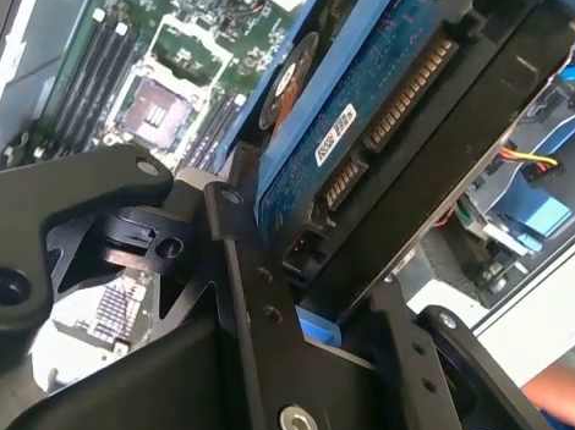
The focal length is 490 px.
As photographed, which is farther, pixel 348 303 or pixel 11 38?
pixel 11 38

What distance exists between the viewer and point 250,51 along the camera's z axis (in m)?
0.428

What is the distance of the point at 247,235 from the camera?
0.342 ft

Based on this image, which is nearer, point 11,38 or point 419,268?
point 11,38

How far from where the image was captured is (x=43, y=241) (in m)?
0.076

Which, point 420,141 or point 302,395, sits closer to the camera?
point 302,395

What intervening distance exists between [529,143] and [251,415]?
13.59 inches

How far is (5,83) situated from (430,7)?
321 millimetres

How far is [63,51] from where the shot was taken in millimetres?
414

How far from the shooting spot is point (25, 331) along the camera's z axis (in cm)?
6.3

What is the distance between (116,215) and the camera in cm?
10.0

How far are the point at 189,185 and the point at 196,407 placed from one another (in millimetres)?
62

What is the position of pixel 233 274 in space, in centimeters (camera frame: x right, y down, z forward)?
(-1.0, 1.1, 8.8)

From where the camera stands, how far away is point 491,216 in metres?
0.371

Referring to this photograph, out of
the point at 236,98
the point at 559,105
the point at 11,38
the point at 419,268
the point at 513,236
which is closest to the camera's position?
the point at 11,38

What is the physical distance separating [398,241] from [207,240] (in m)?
0.041

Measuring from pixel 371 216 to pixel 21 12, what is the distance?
0.875 ft

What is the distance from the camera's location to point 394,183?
10.2 centimetres

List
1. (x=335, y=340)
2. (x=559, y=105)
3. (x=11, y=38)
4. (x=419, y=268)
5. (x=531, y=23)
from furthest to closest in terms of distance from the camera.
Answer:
(x=419, y=268)
(x=559, y=105)
(x=11, y=38)
(x=335, y=340)
(x=531, y=23)

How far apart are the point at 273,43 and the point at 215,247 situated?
363 mm

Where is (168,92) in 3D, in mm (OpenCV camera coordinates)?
(-110, -114, 443)

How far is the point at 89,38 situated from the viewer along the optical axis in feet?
1.364

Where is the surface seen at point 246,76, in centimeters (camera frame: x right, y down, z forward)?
(-3.7, -12.6, 43.8)
